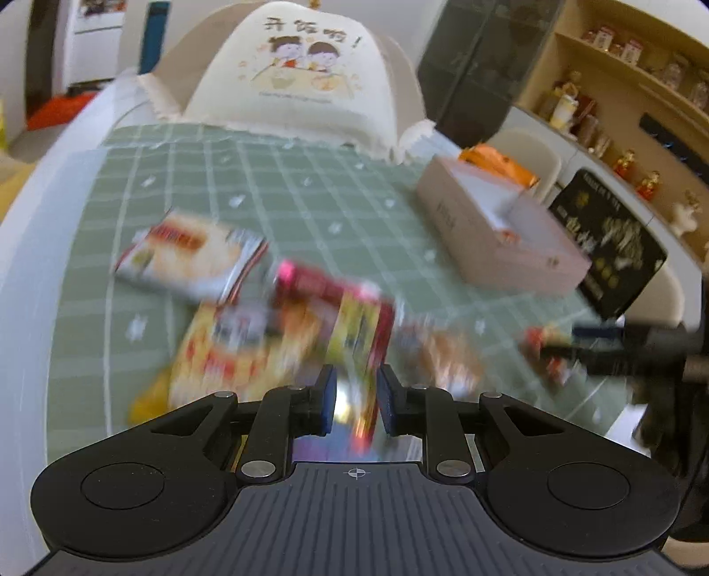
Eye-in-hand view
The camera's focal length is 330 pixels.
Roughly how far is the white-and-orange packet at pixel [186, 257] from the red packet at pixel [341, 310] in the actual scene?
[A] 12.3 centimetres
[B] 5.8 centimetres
A
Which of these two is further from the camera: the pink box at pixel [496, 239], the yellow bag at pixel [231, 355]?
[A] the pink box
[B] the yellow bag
A
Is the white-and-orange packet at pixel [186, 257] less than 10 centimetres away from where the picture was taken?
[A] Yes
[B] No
B
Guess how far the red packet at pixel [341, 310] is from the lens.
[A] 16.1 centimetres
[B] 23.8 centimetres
B
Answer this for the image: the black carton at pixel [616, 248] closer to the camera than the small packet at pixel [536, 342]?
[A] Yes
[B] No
B
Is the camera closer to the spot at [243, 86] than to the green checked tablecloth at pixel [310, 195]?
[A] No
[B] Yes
A
